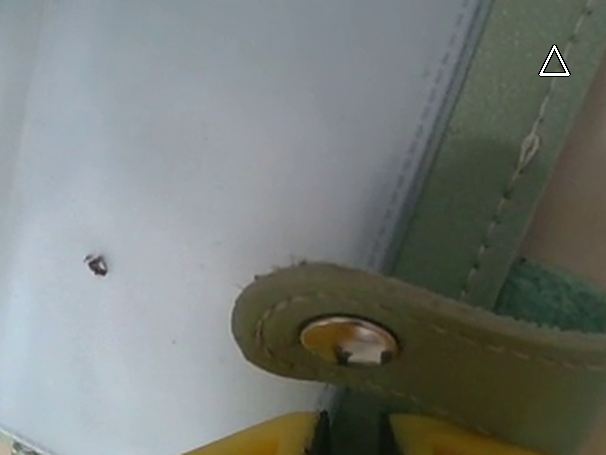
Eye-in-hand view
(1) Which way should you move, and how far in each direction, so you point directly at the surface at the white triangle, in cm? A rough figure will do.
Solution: right by 2; up by 5
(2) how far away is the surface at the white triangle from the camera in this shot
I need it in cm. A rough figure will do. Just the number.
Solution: 7
